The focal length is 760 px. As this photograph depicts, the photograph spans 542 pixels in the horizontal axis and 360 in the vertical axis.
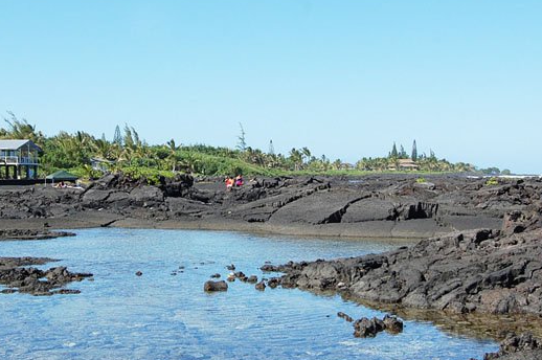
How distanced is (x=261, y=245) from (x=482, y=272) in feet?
63.2

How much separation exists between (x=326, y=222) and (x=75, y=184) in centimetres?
4010

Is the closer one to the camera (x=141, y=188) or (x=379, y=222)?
(x=379, y=222)

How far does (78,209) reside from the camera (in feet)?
184

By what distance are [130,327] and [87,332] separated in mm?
1184

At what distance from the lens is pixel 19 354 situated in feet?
54.2

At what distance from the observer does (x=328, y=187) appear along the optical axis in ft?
184

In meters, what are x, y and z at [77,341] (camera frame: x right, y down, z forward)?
(-4.55, 3.81, 17.79)

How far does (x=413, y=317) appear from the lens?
2075 cm

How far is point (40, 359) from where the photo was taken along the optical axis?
1617 centimetres

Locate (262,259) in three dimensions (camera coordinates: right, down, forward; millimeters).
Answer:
(-416, 3562, 34443)

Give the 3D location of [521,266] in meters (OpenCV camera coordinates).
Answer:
(7.17, 2.47, 22.38)

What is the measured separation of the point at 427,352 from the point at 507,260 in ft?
24.0

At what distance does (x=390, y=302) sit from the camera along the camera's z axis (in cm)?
2275

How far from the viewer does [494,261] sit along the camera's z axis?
23.5m

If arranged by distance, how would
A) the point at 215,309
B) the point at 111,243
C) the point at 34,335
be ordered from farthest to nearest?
the point at 111,243 → the point at 215,309 → the point at 34,335

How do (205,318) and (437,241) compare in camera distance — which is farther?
(437,241)

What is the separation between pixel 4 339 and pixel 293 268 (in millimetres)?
13241

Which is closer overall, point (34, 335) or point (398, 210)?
point (34, 335)

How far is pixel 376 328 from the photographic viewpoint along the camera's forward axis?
62.3 feet

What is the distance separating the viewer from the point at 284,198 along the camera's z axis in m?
53.5

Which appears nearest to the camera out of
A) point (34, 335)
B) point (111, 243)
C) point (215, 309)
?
point (34, 335)

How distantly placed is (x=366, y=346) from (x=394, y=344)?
2.18 feet
